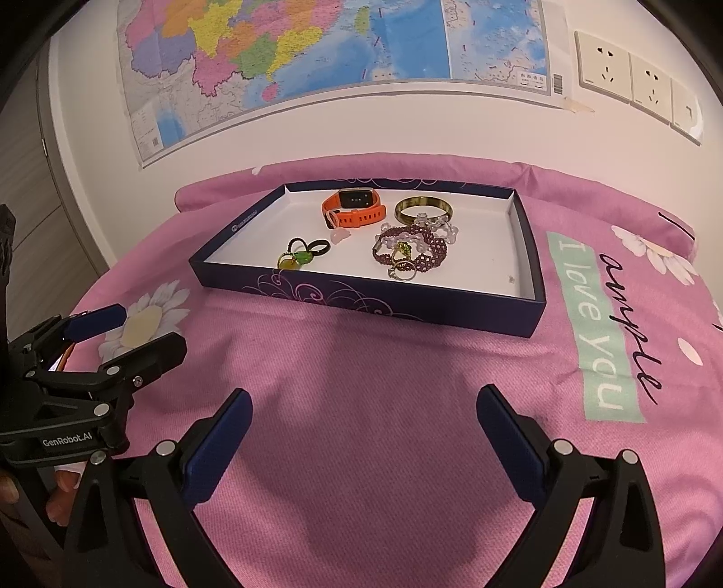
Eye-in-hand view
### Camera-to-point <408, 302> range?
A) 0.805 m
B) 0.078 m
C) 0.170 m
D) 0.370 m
C

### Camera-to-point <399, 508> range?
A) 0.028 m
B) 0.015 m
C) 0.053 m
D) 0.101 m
D

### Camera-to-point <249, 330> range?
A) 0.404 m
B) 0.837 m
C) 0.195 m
C

